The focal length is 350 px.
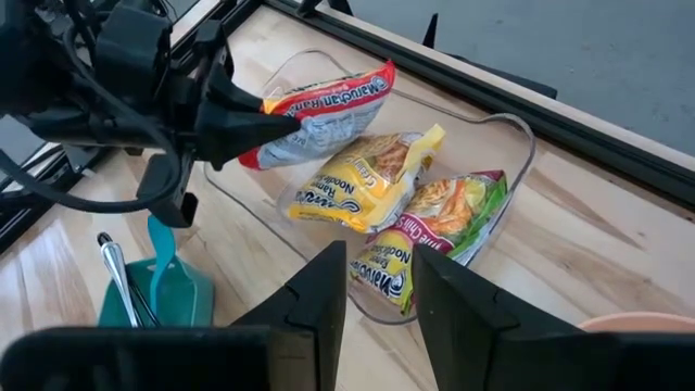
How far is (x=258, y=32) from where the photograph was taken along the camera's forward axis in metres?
0.603

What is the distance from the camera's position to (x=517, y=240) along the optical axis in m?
0.307

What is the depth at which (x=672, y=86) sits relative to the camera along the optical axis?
1145 millimetres

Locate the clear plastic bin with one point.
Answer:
(519, 136)

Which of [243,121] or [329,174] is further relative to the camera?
[329,174]

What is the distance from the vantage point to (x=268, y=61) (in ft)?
1.826

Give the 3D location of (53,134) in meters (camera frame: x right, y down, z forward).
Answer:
(-0.226, -0.048, 0.268)

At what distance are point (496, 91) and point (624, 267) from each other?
0.196 meters

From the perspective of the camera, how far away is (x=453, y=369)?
7.4 cm

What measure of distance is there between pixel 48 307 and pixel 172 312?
0.821 feet

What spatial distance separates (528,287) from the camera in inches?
11.34

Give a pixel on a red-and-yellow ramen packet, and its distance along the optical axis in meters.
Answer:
(326, 114), 0.294 meters

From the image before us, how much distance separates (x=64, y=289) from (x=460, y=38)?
64.59 inches

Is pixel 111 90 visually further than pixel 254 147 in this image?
No

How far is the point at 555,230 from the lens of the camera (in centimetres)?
29.9

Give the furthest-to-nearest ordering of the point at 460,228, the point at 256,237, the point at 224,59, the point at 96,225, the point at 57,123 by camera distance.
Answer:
the point at 96,225 → the point at 256,237 → the point at 224,59 → the point at 57,123 → the point at 460,228

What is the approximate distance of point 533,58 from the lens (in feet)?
4.552

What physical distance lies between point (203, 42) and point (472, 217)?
0.838ft

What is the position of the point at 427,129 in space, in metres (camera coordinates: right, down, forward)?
(0.089, -0.074, 0.392)
